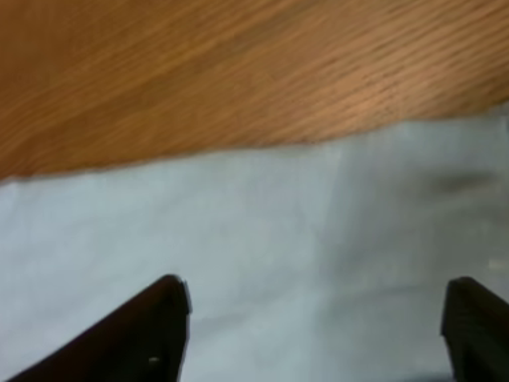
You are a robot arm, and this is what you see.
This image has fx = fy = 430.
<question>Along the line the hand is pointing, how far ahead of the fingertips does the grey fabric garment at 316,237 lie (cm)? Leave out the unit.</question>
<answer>10.5</answer>
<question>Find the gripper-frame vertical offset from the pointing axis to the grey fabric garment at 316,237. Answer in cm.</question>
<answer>6.3 down</answer>
